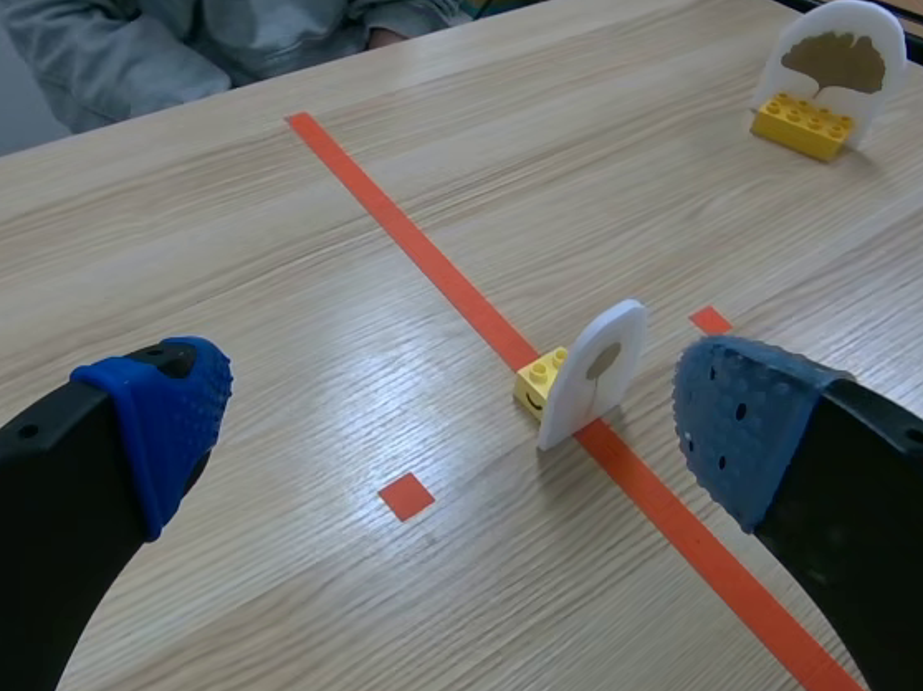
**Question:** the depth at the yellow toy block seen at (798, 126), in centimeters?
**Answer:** 49.6 cm

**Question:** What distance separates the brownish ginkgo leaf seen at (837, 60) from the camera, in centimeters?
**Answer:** 48.3 cm

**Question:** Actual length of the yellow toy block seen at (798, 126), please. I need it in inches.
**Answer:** 2.5 in

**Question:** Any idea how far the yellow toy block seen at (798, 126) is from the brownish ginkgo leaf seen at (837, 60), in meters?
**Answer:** 0.052 m

